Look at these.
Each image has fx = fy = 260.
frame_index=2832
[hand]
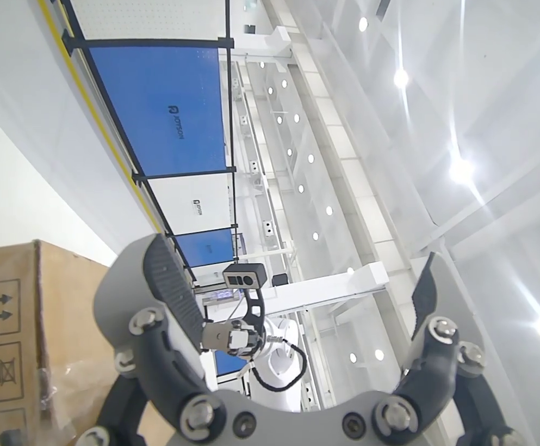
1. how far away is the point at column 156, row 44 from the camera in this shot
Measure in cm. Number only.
204.3
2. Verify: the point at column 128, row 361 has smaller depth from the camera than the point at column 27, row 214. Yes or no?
yes
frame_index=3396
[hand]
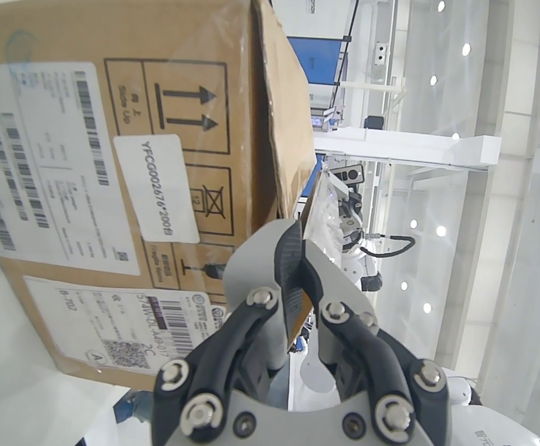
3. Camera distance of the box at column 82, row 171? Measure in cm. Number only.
12.4
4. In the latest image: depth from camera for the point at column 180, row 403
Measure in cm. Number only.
6.6
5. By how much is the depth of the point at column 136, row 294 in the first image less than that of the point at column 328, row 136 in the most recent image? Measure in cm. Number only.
592.2
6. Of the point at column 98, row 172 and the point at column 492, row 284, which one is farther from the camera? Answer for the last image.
point at column 492, row 284
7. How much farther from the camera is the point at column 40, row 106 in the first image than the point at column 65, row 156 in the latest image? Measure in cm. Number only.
147.4
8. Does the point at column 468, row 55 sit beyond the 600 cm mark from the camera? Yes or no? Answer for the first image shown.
no
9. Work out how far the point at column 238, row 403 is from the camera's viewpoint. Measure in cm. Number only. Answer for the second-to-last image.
6.0
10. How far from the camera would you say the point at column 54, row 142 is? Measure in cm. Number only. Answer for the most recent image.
12.0
